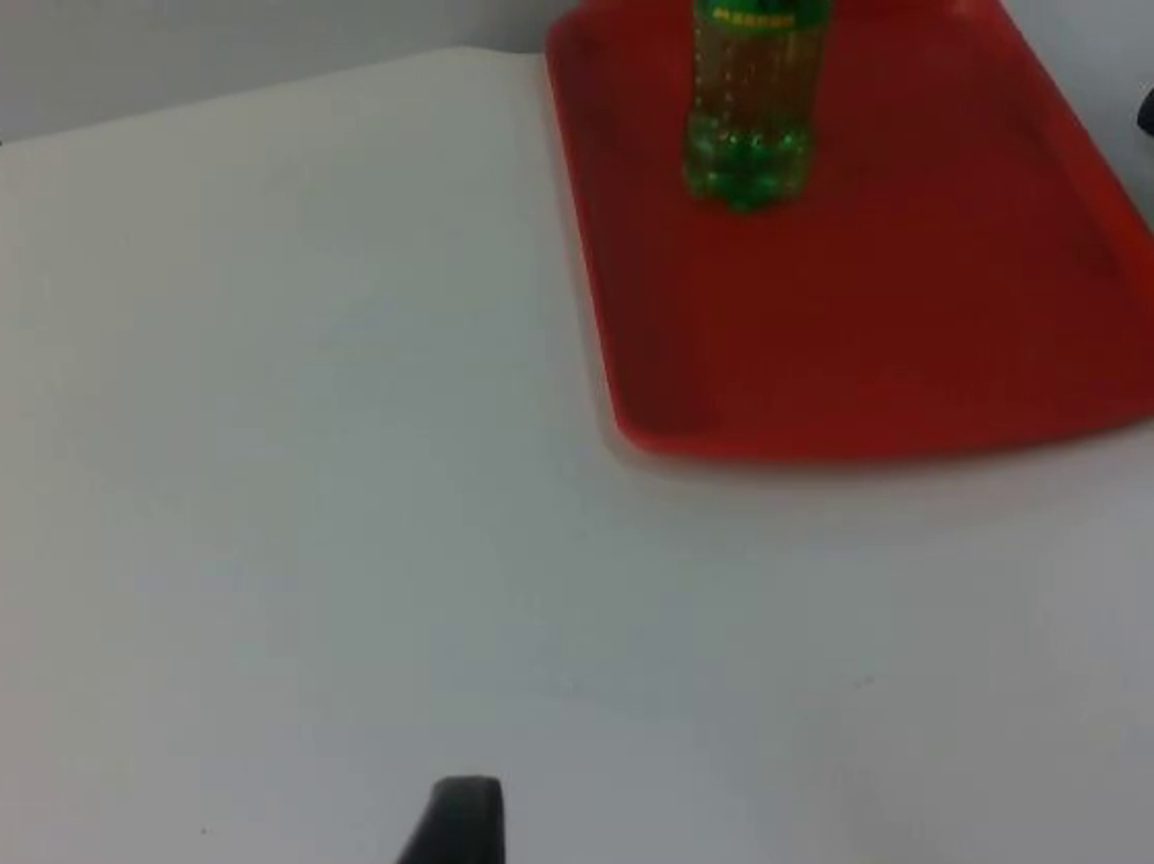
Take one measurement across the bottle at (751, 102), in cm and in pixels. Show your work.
True span: about 5.4 cm
Endpoints: (694, 99), (811, 106)
Apparent span = sqrt((811 - 694)^2 + (106 - 99)^2) = 117 px
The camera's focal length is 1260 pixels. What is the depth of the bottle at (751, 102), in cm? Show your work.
Depth = focal length * true span / apparent span = 1260 * 5.4 / 117 = 58.2 cm
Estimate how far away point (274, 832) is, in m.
0.431
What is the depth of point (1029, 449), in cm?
51.9
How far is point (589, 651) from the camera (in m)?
0.469
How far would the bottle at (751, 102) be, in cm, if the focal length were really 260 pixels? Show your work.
Depth = focal length * true span / apparent span = 260 * 5.4 / 117 = 12.0 cm
